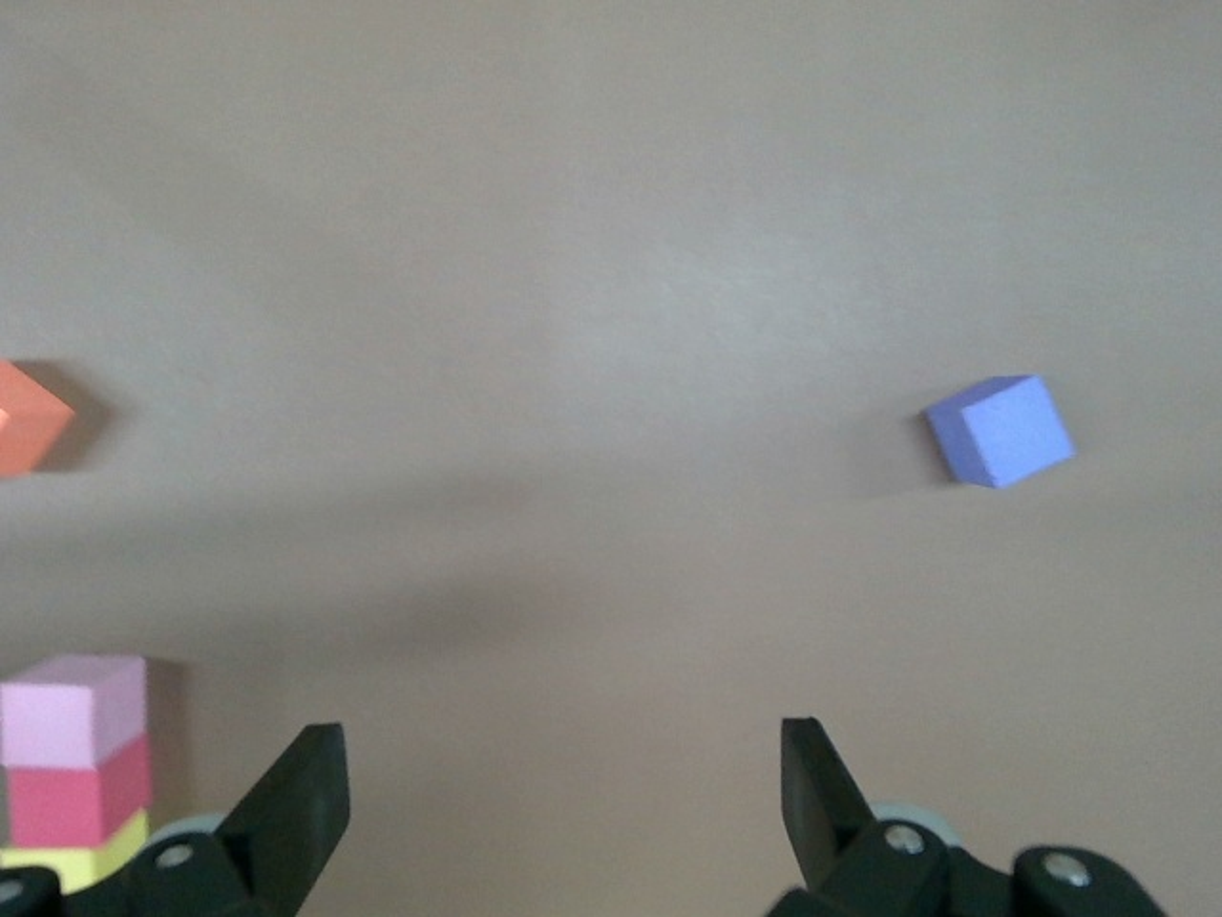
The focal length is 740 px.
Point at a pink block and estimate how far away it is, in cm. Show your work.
Pixel: (73, 707)
Edges: (73, 656), (73, 768)
Span in pixels = 768 − 656 = 112 px
Physical span ≈ 8.3 cm
Depth = focal length × physical span ÷ span in pixels = 740 × 8.3 ÷ 112 = 54.8 cm
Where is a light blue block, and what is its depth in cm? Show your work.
Pixel: (999, 430)
Edges: (979, 384), (1021, 479)
Span in pixels = √((1021 − 979)² + (479 − 384)²) = 104 px
Physical span ≈ 7.3 cm
Depth = focal length × physical span ÷ span in pixels = 740 × 7.3 ÷ 104 = 51.9 cm
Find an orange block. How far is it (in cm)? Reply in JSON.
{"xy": [35, 415], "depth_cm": 50.1}
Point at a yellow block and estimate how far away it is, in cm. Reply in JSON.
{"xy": [83, 868], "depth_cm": 51.5}
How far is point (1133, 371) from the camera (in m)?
0.558
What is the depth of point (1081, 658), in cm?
58.2
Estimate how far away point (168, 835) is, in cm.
10.7
